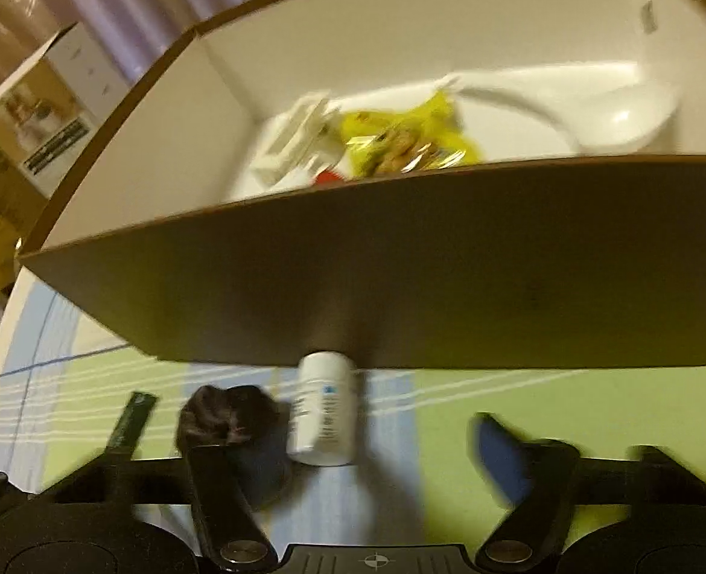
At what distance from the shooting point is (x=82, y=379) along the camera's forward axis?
30.5 centimetres

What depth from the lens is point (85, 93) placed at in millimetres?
423

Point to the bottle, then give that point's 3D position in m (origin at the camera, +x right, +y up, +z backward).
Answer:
[324, 415], at (-0.012, -0.054, -0.185)

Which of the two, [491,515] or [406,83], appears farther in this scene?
[406,83]

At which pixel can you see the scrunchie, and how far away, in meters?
(222,415), 0.193 meters

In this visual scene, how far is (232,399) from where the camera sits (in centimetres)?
19.6

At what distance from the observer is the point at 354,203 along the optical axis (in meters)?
0.114

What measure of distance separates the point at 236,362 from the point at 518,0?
0.986ft

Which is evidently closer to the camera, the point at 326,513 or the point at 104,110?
the point at 326,513

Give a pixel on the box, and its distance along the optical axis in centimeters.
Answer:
(437, 282), 13.9 centimeters

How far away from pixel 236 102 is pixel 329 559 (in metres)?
0.400

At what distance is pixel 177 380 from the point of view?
0.871ft

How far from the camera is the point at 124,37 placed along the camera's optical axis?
120.1cm

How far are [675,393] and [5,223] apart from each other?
4.275 ft

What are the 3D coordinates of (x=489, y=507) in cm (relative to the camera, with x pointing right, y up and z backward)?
(5.4, -8.7, -15.9)

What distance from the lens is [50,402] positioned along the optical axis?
0.309 m

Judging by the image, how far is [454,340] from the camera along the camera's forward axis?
0.172 m

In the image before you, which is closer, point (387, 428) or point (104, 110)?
point (387, 428)

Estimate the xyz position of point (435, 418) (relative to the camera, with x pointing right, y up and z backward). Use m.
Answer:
(0.036, -0.058, -0.190)

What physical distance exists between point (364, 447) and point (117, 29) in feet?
5.148
